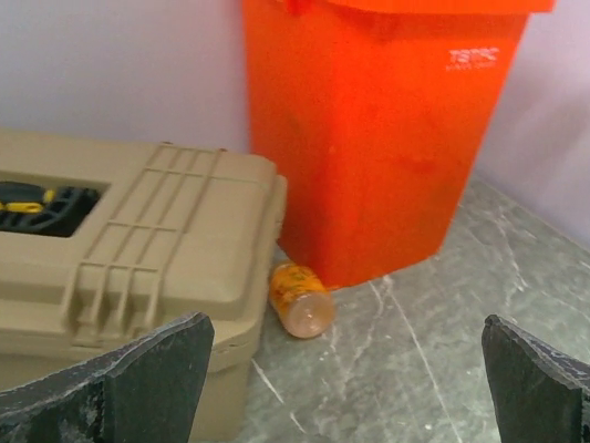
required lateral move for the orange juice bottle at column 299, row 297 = left
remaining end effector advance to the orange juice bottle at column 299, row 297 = 0.234 metres
